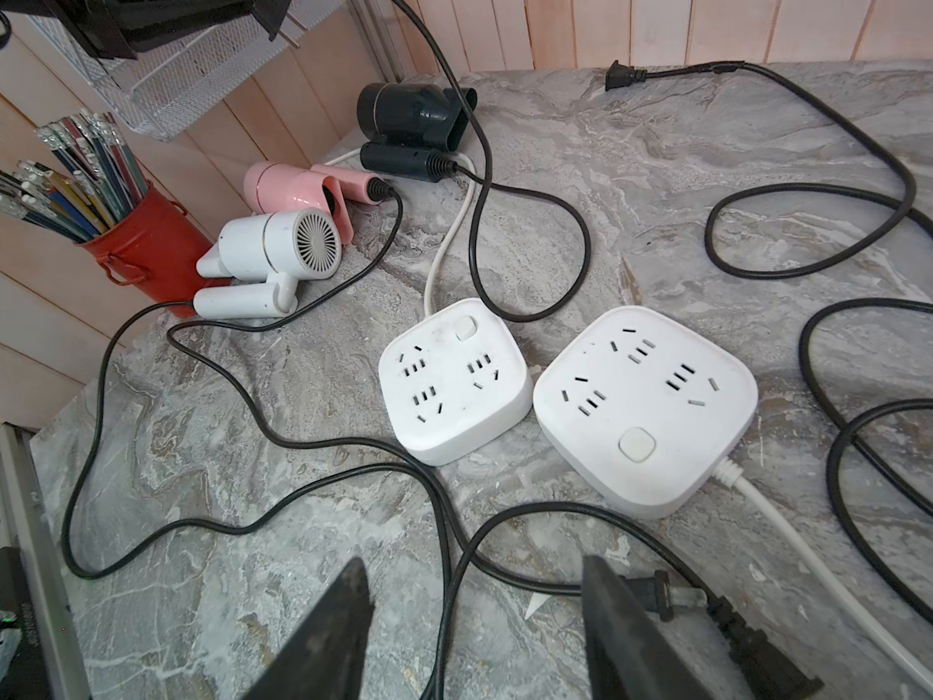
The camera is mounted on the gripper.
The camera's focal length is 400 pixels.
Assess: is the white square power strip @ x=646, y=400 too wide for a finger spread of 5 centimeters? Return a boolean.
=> true
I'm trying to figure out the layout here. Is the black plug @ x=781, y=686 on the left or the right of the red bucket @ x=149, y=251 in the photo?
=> right
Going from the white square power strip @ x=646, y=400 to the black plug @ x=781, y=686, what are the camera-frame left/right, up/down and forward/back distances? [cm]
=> 2.4 centimeters to the right, 9.5 centimeters down, 6.6 centimeters back
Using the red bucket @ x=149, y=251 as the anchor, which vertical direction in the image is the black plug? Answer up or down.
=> down
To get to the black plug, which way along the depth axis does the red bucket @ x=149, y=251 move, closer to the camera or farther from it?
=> closer
